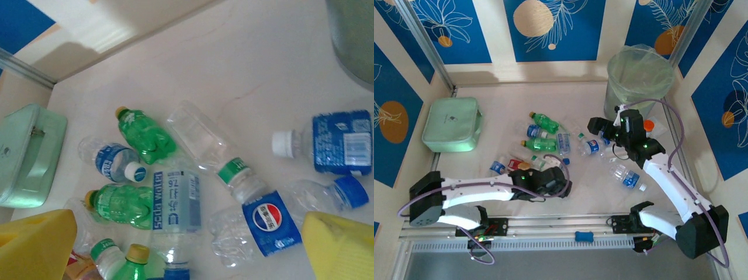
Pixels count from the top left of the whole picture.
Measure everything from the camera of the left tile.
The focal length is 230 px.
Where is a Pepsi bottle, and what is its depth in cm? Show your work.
Position in the image: (263, 224)
Edge pixels: (211, 247), (362, 187)
Apparent size = sqrt((362 - 211)^2 + (247 - 187)^2) = 162 px
Real size: about 15.6 cm
Depth = focal length * real size / apparent size = 230 * 15.6 / 162 = 22.1 cm
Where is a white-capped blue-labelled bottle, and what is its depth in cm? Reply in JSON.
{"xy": [333, 142], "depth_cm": 20.9}
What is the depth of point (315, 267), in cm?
8.7
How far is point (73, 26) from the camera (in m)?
0.594
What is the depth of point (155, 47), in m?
0.525
